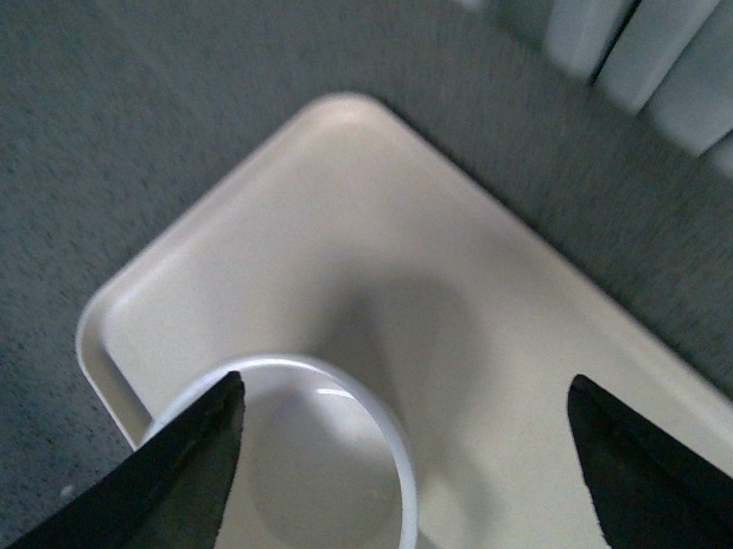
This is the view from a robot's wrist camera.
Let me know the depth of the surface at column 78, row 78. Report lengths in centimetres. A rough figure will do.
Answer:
33
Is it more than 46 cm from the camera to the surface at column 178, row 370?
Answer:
no
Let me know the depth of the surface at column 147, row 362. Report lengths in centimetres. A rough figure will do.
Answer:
25
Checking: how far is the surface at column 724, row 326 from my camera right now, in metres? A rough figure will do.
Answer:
0.22
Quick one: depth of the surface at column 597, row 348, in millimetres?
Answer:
226
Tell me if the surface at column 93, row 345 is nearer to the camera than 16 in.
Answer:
yes
